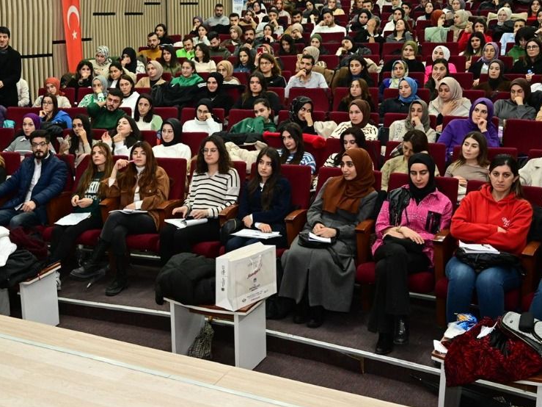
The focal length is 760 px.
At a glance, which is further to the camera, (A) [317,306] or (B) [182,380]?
(A) [317,306]

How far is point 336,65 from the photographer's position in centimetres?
833

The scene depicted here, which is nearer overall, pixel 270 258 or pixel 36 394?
pixel 36 394

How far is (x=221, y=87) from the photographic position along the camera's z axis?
708 centimetres

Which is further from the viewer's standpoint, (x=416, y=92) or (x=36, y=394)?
(x=416, y=92)

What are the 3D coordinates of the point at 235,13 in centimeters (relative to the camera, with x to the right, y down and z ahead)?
(-66, -352, 1401)

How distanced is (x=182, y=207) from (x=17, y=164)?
1.39m

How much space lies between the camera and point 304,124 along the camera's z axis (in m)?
5.83

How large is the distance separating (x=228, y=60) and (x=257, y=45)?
185 centimetres

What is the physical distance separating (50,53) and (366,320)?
6.83 metres

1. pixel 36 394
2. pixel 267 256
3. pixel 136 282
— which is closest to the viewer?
pixel 36 394

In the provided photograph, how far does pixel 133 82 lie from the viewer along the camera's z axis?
7.03 metres

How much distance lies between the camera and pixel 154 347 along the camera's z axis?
4.01 meters

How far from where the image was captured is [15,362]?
256cm

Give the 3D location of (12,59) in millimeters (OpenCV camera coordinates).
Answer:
(-2681, -1489, 7622)

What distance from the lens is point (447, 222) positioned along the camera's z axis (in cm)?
408

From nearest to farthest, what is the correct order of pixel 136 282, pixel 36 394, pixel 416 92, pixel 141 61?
pixel 36 394 < pixel 136 282 < pixel 416 92 < pixel 141 61

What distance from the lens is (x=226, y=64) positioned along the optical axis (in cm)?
715

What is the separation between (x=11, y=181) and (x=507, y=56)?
203 inches

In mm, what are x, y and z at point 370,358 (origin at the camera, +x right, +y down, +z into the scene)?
(455, 726, 3741)

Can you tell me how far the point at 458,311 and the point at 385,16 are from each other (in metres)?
8.22

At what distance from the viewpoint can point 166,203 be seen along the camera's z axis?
477 centimetres

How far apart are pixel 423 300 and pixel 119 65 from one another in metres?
4.83
